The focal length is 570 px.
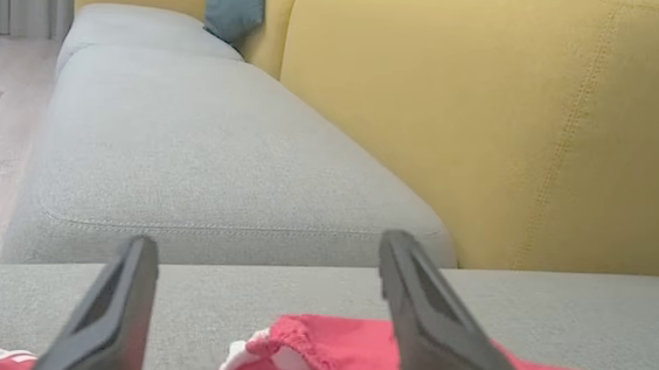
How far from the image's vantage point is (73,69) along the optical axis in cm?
121.8

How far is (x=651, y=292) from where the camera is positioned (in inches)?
24.76

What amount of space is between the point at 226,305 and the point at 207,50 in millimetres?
1390

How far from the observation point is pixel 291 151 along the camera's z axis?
0.839 m

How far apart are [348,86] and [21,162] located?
949 millimetres

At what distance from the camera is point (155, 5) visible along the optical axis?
2681 mm

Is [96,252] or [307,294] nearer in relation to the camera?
[307,294]

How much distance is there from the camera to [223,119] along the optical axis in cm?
91.1

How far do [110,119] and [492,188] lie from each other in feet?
1.826

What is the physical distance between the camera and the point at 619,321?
52.7 centimetres

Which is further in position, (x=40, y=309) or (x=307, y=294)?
(x=307, y=294)

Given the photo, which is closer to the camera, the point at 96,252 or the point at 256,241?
the point at 96,252

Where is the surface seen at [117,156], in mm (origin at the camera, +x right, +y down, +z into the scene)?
(-270, -36, 703)

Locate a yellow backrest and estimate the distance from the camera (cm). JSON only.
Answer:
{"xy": [510, 107], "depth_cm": 77.5}

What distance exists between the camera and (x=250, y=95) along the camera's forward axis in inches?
45.51

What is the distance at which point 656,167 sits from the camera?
0.751 metres

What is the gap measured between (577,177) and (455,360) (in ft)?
2.332

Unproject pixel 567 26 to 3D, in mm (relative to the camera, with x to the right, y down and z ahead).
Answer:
(284, -191, 725)
